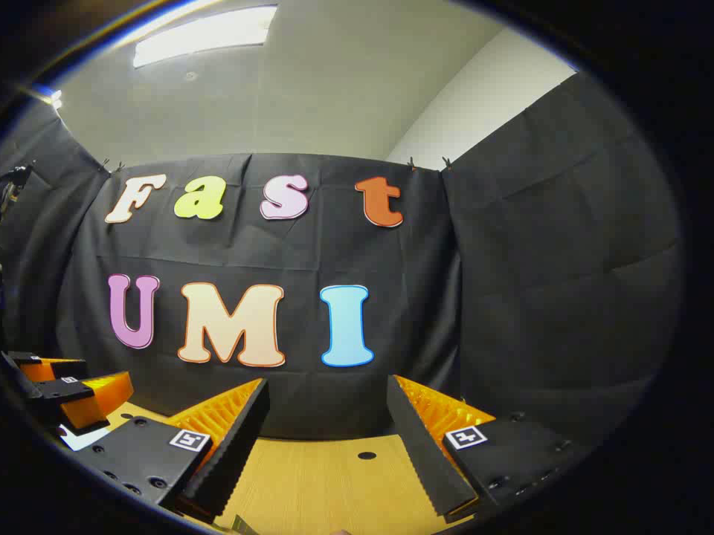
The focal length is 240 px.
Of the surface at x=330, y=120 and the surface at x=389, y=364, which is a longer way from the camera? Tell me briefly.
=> I think the surface at x=330, y=120.
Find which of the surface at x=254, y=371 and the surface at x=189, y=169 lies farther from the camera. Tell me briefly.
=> It's the surface at x=189, y=169.
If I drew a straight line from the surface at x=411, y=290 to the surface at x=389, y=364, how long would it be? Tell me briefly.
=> Straight line: 31.0 centimeters.
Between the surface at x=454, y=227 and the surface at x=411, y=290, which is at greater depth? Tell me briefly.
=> The more distant is the surface at x=454, y=227.
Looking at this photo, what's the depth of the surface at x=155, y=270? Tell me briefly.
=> The surface at x=155, y=270 sits about 63.6 centimeters away.
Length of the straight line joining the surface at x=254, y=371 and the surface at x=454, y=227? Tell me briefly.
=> Roughly 103.0 centimeters in a straight line.
